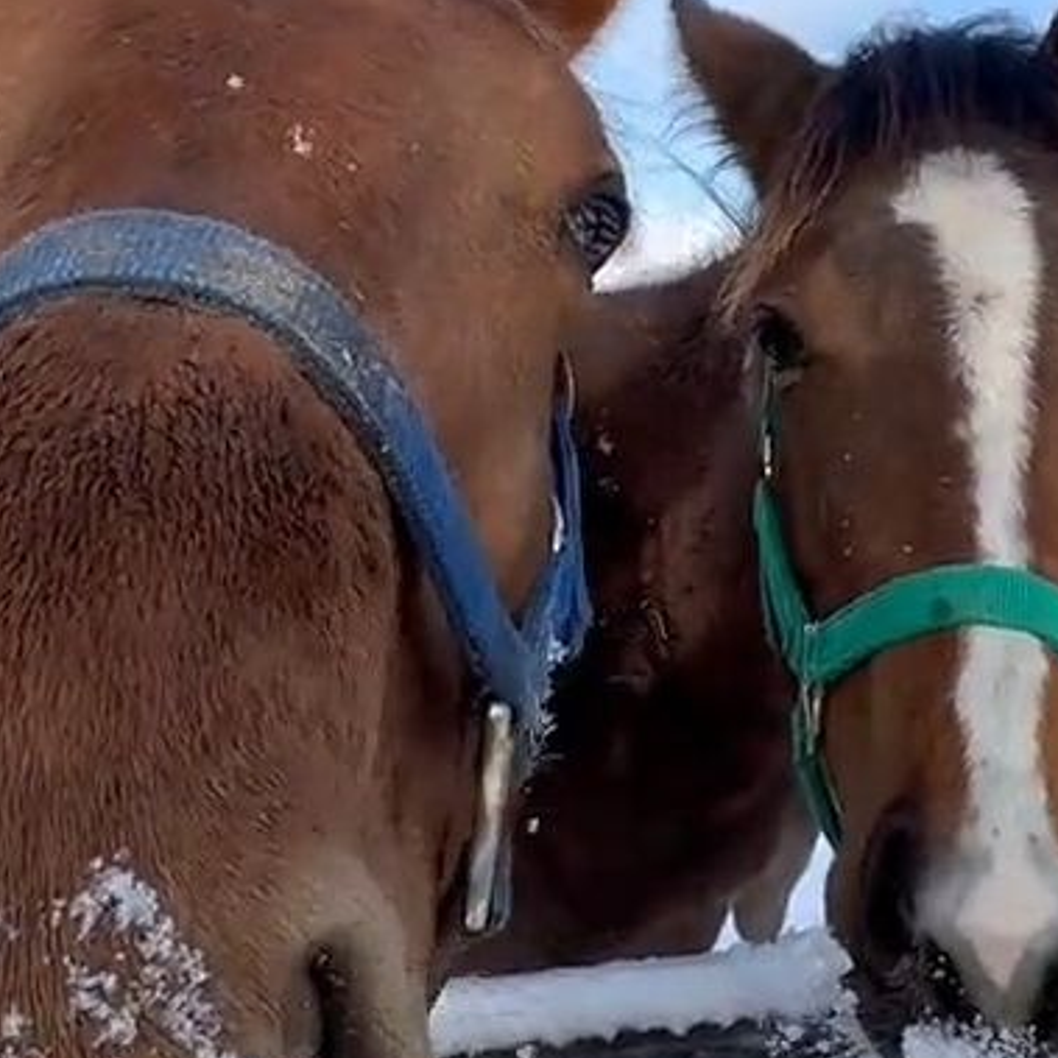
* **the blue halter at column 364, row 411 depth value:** 28 inches
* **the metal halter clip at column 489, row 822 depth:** 31 inches
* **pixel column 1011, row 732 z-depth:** 46 inches
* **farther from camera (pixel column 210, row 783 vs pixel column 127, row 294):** pixel column 127, row 294
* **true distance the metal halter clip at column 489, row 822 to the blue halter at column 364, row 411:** 7 inches
